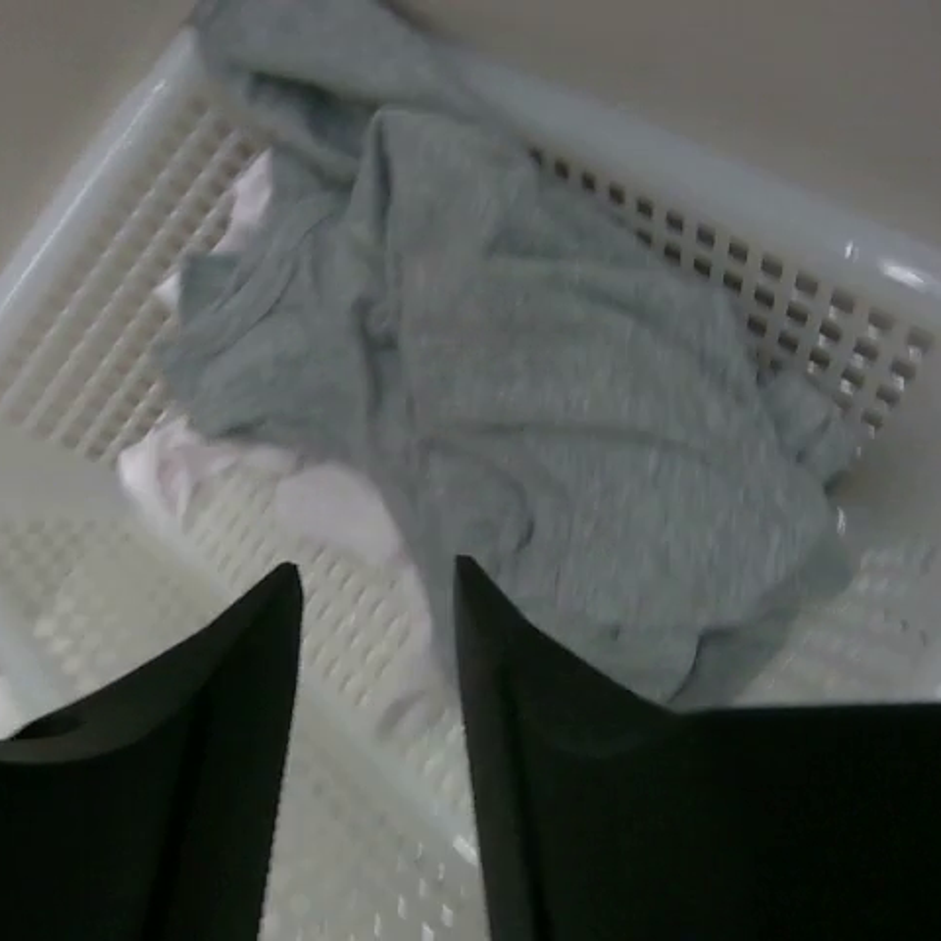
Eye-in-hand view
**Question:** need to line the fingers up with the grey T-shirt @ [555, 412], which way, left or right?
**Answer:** right

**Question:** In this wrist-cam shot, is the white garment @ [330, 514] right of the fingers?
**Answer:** nope

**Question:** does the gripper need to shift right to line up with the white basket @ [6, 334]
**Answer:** nope

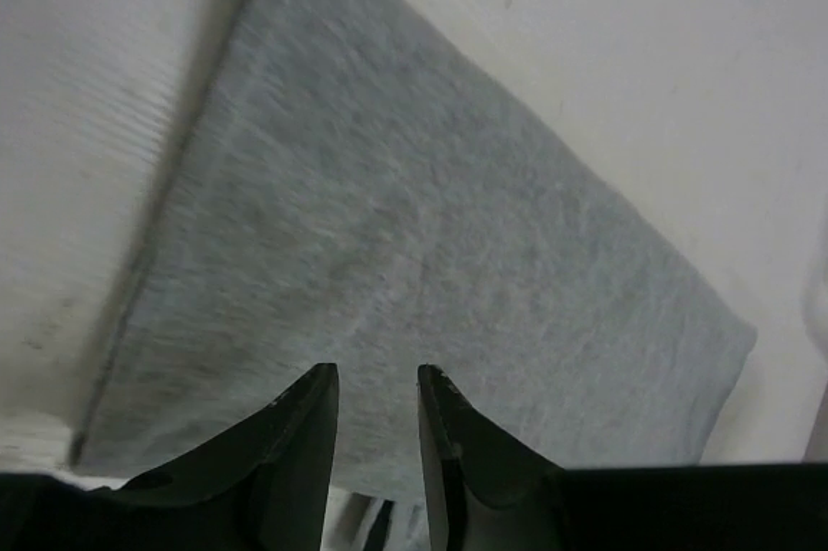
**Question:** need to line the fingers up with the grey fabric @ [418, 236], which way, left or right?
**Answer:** right

